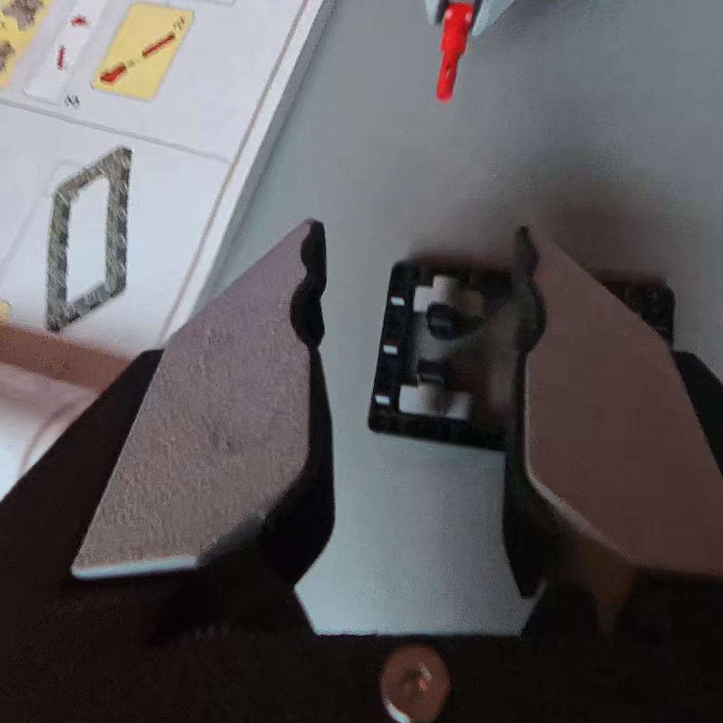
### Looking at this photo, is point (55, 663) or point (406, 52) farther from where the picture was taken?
Point (406, 52).

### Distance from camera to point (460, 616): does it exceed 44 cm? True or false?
False.

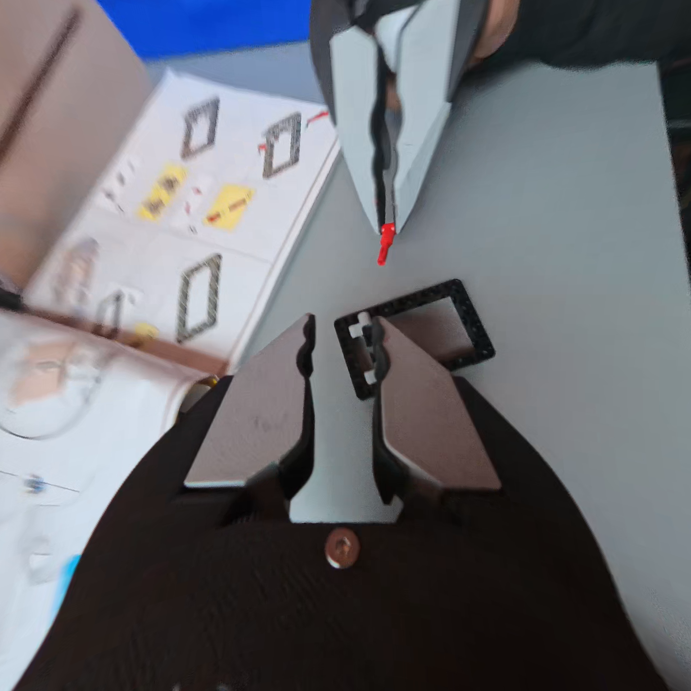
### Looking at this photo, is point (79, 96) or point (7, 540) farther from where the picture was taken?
Point (79, 96).

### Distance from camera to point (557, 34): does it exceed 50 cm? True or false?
False.

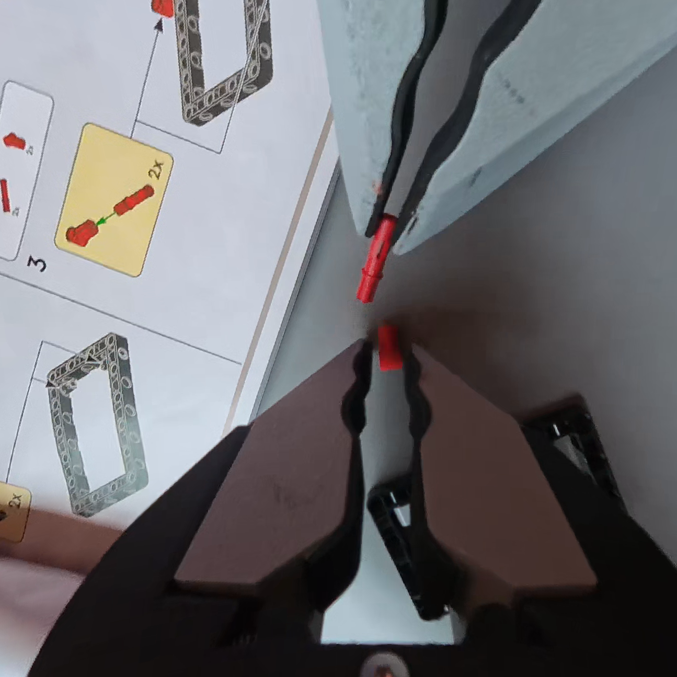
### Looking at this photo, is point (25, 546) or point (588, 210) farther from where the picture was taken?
Point (25, 546).

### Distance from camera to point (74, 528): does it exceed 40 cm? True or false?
False.

